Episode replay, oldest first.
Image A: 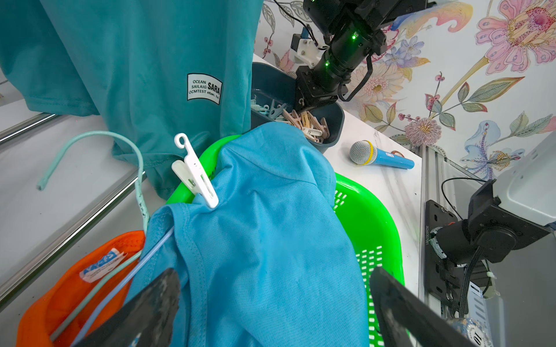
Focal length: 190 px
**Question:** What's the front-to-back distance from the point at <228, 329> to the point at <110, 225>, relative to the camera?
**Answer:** 0.096 m

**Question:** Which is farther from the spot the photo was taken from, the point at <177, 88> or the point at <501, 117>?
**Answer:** The point at <501, 117>

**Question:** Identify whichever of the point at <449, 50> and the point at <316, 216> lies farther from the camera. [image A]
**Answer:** The point at <449, 50>

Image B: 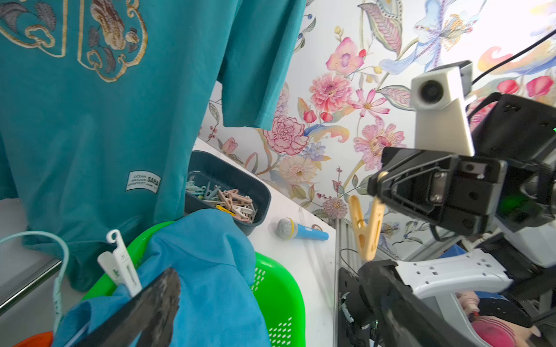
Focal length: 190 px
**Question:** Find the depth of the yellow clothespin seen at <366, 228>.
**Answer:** 0.177 m

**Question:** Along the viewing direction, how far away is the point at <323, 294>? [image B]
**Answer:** 0.452 m

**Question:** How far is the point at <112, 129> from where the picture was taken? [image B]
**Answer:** 0.254 m

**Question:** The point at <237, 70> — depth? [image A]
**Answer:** 0.220 m

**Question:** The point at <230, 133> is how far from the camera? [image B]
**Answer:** 0.739 m

